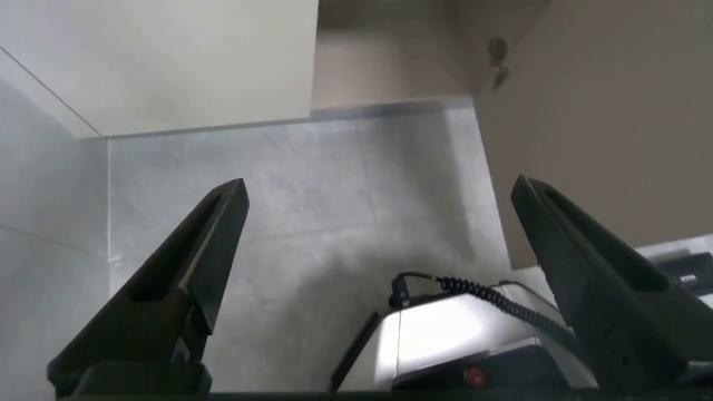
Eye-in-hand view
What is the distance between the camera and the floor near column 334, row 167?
about 83.6cm
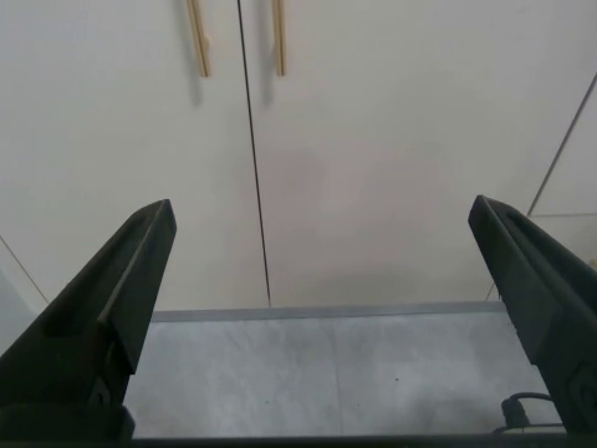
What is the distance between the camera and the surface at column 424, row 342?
about 78.3cm
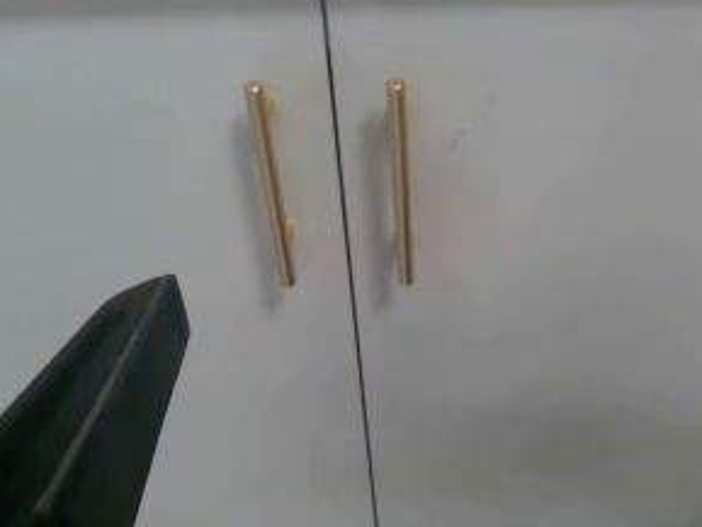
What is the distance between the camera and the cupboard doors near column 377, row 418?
about 63.4cm
